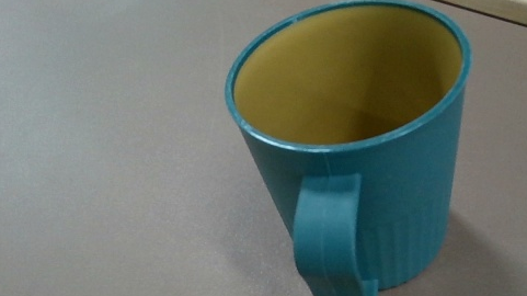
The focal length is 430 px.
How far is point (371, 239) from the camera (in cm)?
15.7
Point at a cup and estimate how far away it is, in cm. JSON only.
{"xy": [344, 98], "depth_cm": 19.2}
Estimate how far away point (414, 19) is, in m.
0.15
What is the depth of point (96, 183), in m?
0.28
